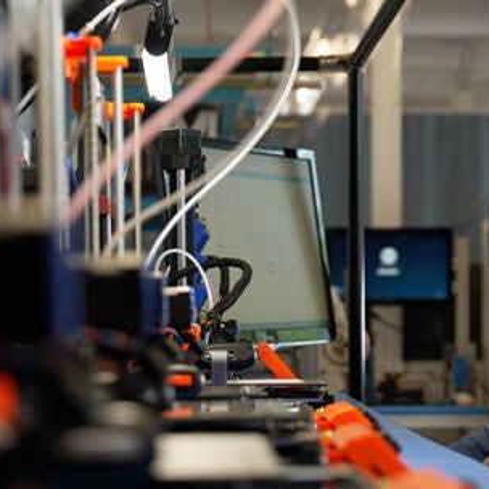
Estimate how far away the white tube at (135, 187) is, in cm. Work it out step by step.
Edges: (134, 102), (134, 252)
Physical span ≈ 23.8 cm
Span in the image = 252 − 102 = 150 px
Focal length ≈ 1140 px
Distance from the camera = focal length × physical span ÷ span in the image = 1140 × 23.8 ÷ 150 = 180.9 cm
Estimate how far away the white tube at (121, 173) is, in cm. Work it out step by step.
Edges: (117, 69), (114, 254)
Physical span ≈ 25.3 cm
Span in the image = √((117 − 114)² + (254 − 69)²) = 185 px
Distance from the camera = focal length × physical span ÷ span in the image = 1140 × 25.3 ÷ 185 = 155.9 cm
